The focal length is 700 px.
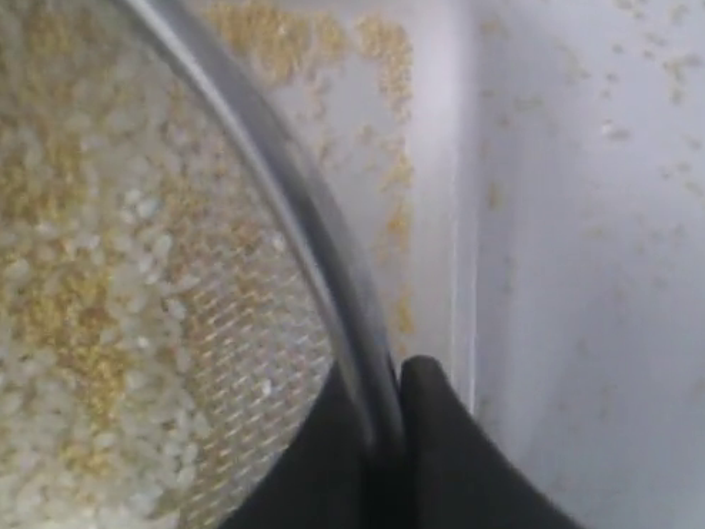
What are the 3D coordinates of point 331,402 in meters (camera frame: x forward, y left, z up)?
(0.091, 0.003, -0.018)

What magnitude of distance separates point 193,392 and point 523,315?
0.09 meters

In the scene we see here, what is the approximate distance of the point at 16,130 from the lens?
4.88 inches

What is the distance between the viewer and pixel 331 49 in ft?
0.57

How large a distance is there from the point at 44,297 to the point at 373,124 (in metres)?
0.09

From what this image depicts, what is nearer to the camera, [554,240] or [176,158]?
[176,158]

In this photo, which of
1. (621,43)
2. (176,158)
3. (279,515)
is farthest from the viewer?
(621,43)

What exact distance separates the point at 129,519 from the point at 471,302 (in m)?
0.09

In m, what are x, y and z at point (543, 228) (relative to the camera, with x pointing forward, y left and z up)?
(0.175, -0.048, 0.009)

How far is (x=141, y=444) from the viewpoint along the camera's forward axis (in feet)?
0.43

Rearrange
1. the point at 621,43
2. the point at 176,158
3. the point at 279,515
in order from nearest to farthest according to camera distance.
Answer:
the point at 279,515
the point at 176,158
the point at 621,43

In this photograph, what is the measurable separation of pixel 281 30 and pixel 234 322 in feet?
0.27

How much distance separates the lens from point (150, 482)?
132mm

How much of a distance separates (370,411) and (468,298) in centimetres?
9.6

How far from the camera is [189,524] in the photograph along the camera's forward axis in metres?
0.13

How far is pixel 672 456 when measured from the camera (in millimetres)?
179

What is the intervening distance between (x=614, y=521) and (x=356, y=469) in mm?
132

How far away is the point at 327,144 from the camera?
7.00 inches

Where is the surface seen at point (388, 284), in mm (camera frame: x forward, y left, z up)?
(181, -9, -5)

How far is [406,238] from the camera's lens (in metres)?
0.18

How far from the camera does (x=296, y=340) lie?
126 mm

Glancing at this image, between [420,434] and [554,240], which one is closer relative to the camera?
[420,434]

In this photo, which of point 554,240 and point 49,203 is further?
point 554,240
